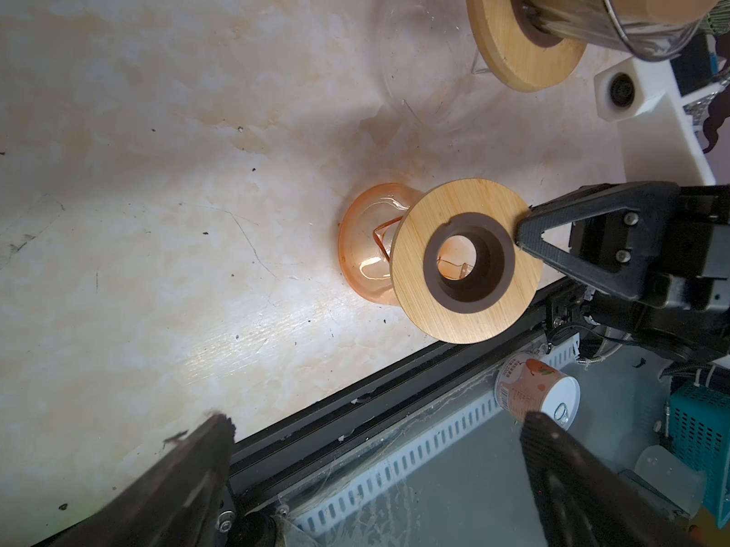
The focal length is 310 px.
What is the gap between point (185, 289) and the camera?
9.15 inches

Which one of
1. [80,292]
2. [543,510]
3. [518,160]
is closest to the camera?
[543,510]

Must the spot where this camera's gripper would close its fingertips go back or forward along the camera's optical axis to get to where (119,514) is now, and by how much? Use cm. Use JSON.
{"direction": "back", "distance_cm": 3.4}

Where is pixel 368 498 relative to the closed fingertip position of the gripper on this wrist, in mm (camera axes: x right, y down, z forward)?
(2, 180, 245)

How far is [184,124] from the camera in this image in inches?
8.34

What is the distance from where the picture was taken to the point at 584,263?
0.182 m

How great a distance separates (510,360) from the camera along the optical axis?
392 mm

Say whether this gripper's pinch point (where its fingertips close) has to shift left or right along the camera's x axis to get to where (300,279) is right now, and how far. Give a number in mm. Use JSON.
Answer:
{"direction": "left", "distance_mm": 58}

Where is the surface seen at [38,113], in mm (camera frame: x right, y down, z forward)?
(-191, -88, 183)

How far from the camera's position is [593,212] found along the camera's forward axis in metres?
0.175

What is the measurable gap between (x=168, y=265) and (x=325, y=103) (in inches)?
6.60

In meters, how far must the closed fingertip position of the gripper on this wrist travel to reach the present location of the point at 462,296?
0.128

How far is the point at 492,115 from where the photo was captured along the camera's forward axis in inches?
12.61

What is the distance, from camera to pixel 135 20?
0.626ft

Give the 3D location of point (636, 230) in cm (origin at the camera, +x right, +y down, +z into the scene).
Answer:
(16.0, -2.4, 17.3)

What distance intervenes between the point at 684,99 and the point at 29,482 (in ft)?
1.537

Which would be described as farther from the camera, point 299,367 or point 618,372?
point 618,372

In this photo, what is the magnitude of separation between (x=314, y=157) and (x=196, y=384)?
19.3 centimetres

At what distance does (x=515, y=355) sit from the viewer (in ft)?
1.304

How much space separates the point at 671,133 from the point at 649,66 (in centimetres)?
4.2

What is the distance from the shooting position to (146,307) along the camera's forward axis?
22.4 cm

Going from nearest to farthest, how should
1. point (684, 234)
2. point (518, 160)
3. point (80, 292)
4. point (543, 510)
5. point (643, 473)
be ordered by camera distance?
point (543, 510), point (684, 234), point (80, 292), point (518, 160), point (643, 473)

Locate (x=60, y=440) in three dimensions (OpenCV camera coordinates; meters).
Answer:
(-0.206, 0.105, 0.219)

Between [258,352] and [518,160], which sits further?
[518,160]

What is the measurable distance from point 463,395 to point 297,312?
9.13 inches

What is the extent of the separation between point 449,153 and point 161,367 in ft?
1.004
